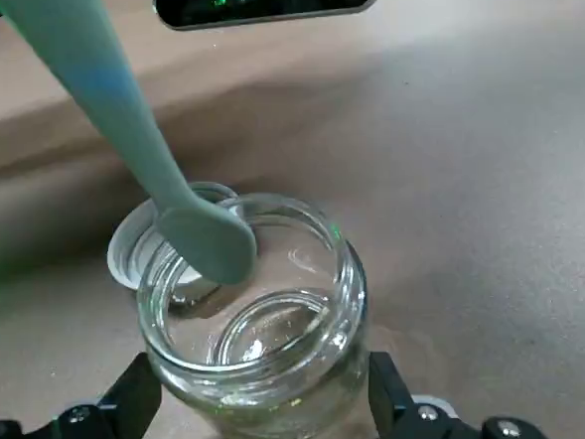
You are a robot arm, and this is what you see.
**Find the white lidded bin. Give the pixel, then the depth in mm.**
White lidded bin not found

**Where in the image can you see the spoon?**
(119, 114)

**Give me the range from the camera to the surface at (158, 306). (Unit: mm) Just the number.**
163

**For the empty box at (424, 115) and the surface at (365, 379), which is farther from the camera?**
No empty box in view

